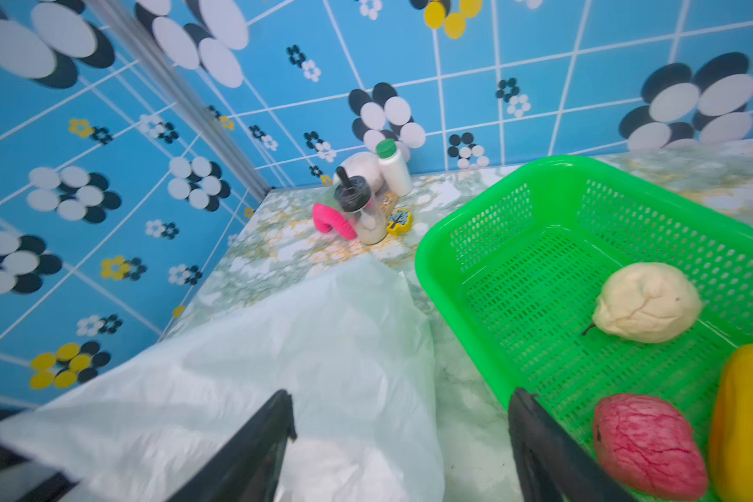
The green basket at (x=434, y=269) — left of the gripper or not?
No
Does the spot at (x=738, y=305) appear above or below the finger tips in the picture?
Above
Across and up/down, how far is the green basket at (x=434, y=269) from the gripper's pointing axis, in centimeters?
5.7 to the right / 10.8 down
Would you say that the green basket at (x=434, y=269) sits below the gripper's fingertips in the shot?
No
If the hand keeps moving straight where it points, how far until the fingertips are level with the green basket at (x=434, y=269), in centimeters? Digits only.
26.4
